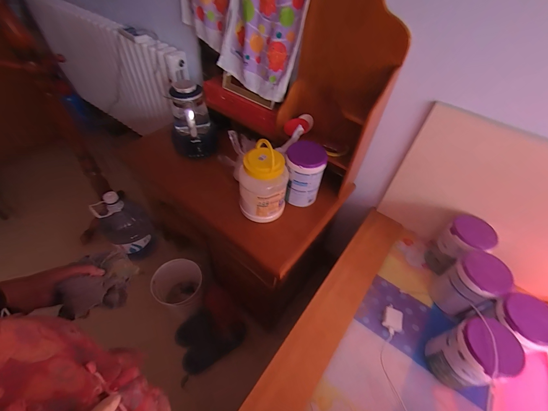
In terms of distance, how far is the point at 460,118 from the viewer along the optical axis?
818mm

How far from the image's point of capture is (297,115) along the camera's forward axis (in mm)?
1027

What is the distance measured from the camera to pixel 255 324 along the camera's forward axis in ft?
4.33

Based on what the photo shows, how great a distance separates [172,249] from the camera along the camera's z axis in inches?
63.19

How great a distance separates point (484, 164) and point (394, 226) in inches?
14.00

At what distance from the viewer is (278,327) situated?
1288mm

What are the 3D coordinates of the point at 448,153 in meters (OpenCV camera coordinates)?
(0.585, -0.176, 0.891)

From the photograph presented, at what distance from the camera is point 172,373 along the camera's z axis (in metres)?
1.23

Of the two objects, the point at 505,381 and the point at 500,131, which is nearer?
the point at 505,381

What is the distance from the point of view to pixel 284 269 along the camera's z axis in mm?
796

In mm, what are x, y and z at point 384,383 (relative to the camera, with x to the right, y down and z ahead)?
(290, 470, 699)

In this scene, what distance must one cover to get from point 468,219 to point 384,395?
1.845 feet

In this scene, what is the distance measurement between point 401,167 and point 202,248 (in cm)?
109.6

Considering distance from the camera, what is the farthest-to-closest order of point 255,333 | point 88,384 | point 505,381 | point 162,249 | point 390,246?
point 162,249, point 255,333, point 390,246, point 505,381, point 88,384

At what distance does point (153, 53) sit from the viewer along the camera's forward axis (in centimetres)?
137.6

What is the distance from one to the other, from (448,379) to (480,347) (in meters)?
0.17

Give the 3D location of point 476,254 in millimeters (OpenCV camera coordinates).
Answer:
(580, 141, 760)

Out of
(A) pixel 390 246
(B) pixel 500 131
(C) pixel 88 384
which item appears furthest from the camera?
(A) pixel 390 246

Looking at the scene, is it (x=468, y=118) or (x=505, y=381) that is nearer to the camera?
(x=505, y=381)

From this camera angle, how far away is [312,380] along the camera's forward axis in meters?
0.69

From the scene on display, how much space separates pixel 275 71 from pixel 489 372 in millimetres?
1016

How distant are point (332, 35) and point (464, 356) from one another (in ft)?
3.04

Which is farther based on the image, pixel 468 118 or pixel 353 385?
pixel 468 118
